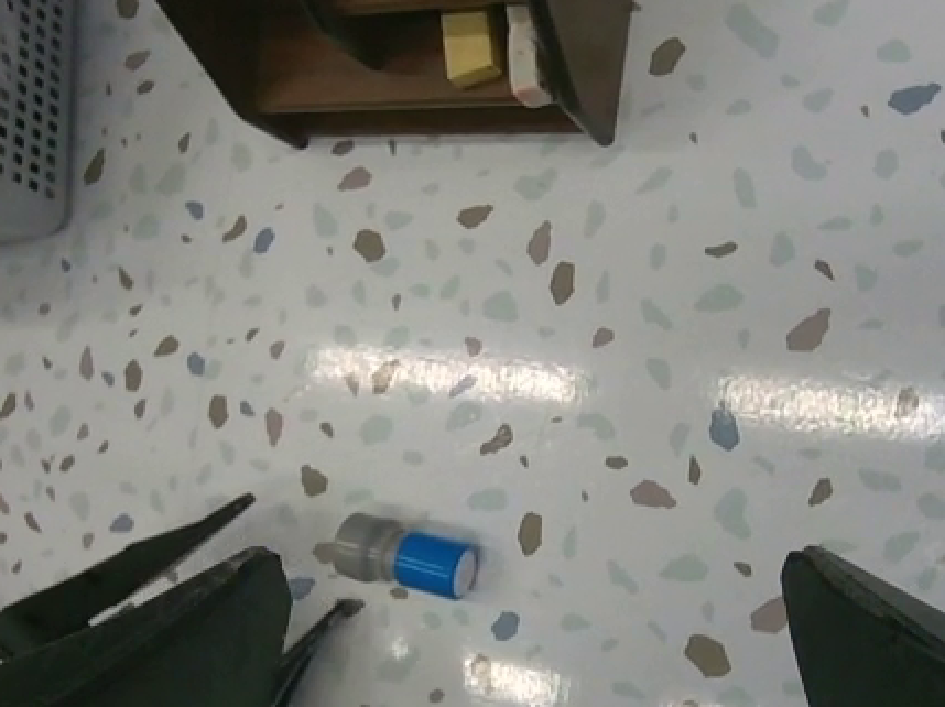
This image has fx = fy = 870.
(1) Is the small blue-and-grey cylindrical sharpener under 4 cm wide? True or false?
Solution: true
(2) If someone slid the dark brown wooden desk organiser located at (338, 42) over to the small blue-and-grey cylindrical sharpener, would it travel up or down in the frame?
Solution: down
